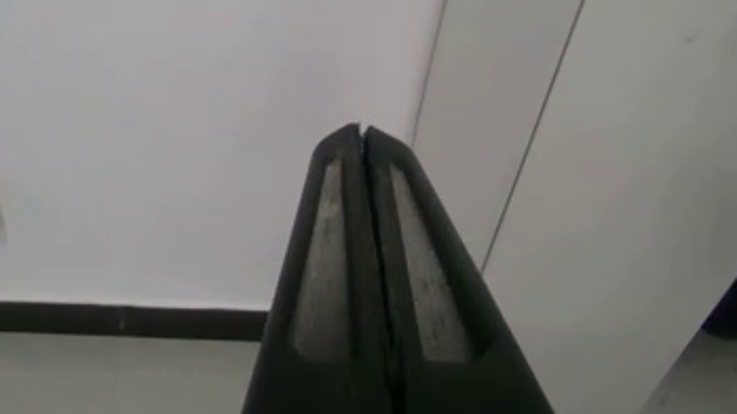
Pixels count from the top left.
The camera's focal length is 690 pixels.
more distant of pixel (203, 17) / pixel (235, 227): Pixel (235, 227)
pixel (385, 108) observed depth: 84.8 centimetres
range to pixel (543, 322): 71.4 centimetres
